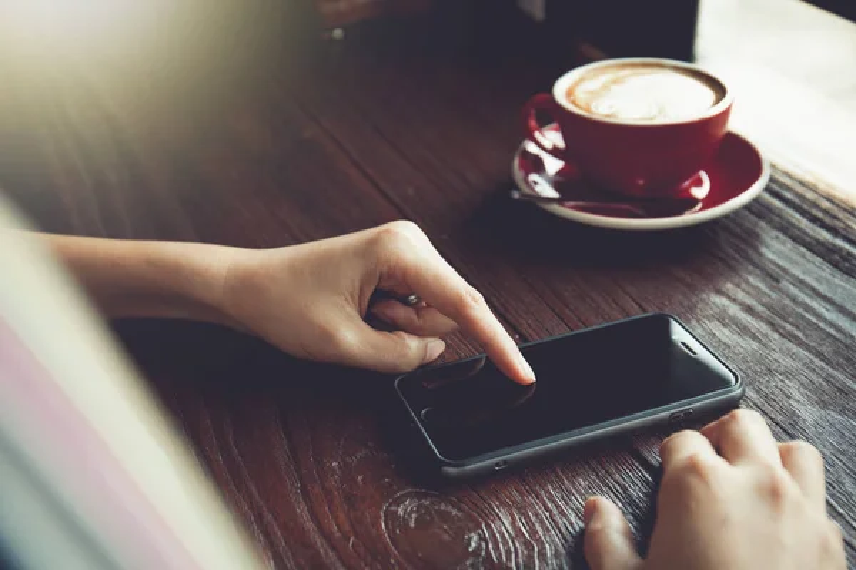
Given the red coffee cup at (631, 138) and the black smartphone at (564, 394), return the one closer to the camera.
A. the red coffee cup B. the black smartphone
B
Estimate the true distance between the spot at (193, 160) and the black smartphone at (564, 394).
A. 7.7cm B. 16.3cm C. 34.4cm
C
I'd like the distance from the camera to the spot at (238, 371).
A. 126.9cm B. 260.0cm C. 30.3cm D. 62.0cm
D
